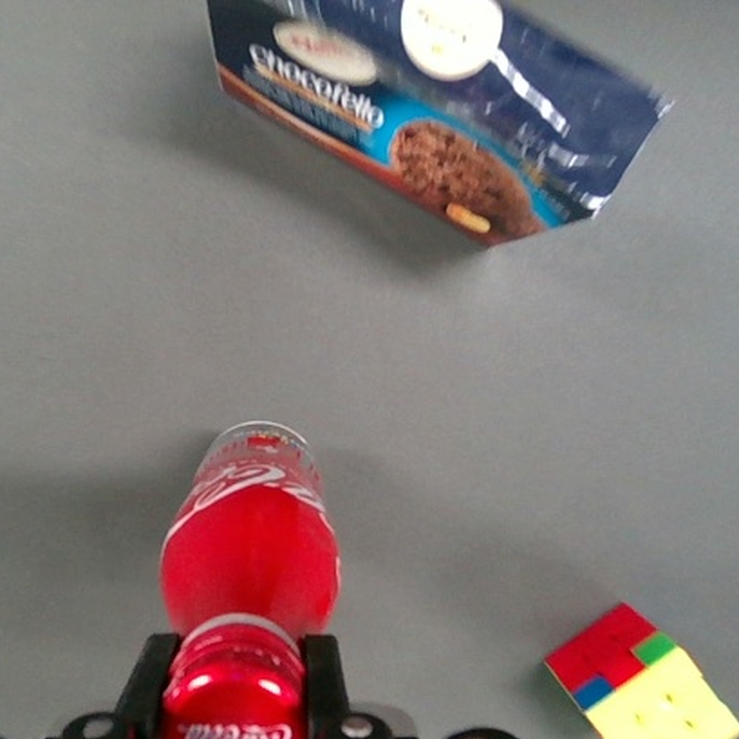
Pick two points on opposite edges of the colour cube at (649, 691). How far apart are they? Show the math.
Physical span ≈ 5.7 cm
Edge pixels: (597, 731), (693, 658)
Span in pixels = √((693 - 597)² + (731 - 658)²) = 121 px
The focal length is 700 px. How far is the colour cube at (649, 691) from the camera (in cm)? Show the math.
Distance = focal length · physical span / span in pixels = 700 · 5.7 / 121 = 33.0 cm
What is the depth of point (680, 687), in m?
0.33
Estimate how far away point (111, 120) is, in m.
0.33
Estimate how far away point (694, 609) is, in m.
0.38
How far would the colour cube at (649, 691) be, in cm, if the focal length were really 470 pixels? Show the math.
Distance = focal length · physical span / span in pixels = 470 · 5.7 / 121 = 22.1 cm
